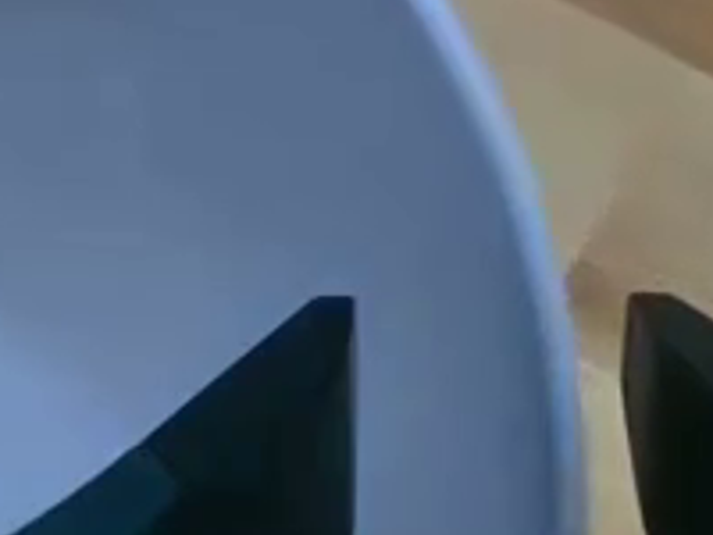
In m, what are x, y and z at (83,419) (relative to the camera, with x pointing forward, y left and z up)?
(0.162, 0.037, -0.020)

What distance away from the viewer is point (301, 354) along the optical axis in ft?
0.294

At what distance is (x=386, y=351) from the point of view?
0.436 ft

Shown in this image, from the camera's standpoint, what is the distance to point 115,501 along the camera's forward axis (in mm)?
68

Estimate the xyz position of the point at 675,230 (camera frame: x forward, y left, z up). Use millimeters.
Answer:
(155, -43, 5)

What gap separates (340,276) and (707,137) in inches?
2.08

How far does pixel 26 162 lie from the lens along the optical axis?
15.2 centimetres

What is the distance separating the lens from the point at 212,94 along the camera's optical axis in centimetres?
13.8

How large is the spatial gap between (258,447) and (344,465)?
0.057 ft

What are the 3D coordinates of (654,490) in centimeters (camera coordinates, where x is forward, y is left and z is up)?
(9.9, -2.5, -1.8)

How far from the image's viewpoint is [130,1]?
13.6 centimetres

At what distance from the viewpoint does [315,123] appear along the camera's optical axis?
13.3 cm

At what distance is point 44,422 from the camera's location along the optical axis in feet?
0.533

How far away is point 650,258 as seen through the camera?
0.515 feet

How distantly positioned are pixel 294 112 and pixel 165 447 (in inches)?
2.59
